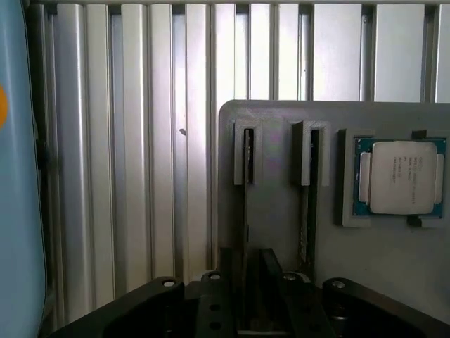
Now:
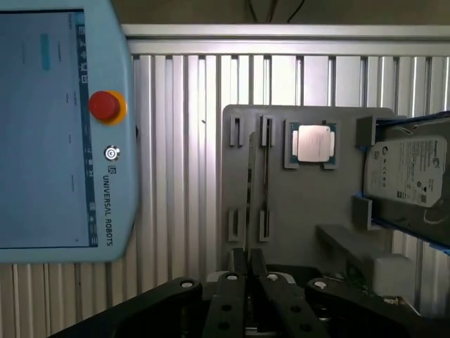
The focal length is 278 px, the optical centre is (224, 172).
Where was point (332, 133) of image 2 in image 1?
[440, 157]
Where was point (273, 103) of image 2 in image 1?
[316, 96]
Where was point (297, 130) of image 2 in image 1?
[369, 152]
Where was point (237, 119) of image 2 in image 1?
[248, 130]
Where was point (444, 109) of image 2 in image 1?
out of view
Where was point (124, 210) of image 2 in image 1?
[8, 322]
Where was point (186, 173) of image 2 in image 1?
[150, 229]
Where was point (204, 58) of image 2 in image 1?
[183, 11]
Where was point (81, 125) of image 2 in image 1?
out of view
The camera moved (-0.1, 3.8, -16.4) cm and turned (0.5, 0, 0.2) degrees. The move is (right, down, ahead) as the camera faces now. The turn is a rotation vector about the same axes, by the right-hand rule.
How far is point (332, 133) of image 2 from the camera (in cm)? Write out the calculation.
Match in image 1: (440, 157)
Lens distortion: small
Corrected for the turn = (440, 157) rotated by (-0.5, 0, -0.2) degrees = (440, 159)
Disparity in x = 440 - 332 = 108 px
Pixels from centre = 440 - 224 = 216 px
Depth = (focal length * move right - pixels from centre * move ahead) / disparity = (278 * (-0.1) - 216 * (-16.4)) / 108 = (-27.8 - (-3542.4)) / 108 = 3514.6 / 108 = 32.5 cm
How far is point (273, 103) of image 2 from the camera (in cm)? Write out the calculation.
Match in image 1: (316, 96)
Lens distortion: small
Corrected for the turn = (316, 96) rotated by (-0.5, 0, -0.2) degrees = (316, 98)
Disparity in x = 316 - 273 = 43 px
Pixels from centre = 316 - 224 = 92 px
Depth = (focal length * move right - pixels from centre * move ahead) / disparity = (278 * (-0.1) - 92 * (-16.4)) / 43 = (-27.8 - (-1508.8)) / 43 = 1481 / 43 = 34.4 cm
